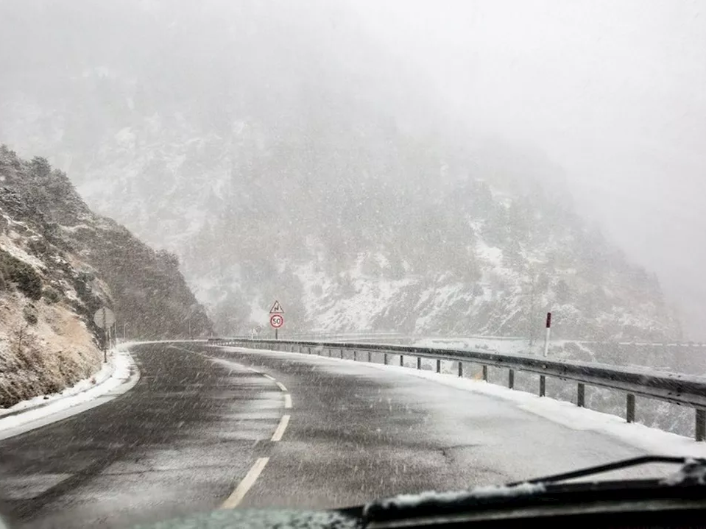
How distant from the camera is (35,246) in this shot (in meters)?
30.0

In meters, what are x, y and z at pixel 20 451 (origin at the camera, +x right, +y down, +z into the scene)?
(-3.75, 2.11, 6.96)

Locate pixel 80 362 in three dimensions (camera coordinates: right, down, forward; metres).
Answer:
(-7.86, 2.83, 17.82)

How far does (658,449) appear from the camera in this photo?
7.18 metres

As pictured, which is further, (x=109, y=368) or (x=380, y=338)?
(x=380, y=338)

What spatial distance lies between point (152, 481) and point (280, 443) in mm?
2124

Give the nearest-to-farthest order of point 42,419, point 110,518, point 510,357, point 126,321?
point 110,518 < point 42,419 < point 510,357 < point 126,321

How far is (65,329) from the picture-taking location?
21552 mm

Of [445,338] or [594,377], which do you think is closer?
[594,377]

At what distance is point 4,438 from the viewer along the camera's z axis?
775 cm

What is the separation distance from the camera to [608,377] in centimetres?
947

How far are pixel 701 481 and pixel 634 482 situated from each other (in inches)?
9.2

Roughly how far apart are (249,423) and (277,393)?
4.00 metres

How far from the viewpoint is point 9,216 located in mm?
30772

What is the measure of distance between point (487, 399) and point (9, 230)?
2400cm

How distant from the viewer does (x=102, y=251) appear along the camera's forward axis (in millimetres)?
72888

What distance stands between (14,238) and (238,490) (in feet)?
87.5

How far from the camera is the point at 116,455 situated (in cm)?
663

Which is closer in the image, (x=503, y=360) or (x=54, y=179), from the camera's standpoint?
(x=503, y=360)

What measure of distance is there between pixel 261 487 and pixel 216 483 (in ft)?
1.48

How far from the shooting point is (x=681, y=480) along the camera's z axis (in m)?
2.32

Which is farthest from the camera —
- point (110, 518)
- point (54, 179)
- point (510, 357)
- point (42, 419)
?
point (54, 179)

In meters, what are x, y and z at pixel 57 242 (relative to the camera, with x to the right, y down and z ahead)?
(-19.18, -1.43, 40.04)
